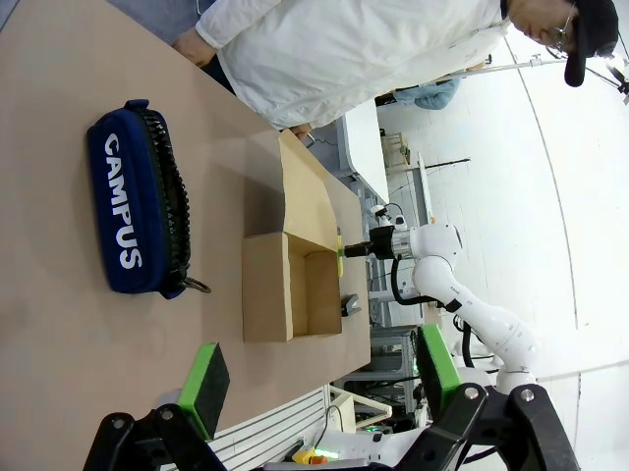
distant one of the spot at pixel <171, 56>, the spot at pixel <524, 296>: The spot at pixel <524, 296>
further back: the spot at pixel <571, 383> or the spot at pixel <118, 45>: The spot at pixel <571, 383>
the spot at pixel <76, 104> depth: 33 centimeters
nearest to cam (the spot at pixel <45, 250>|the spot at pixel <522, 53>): The spot at pixel <45, 250>
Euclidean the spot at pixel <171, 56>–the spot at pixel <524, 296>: 411 centimeters
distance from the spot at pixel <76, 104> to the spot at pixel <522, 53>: 528 centimeters
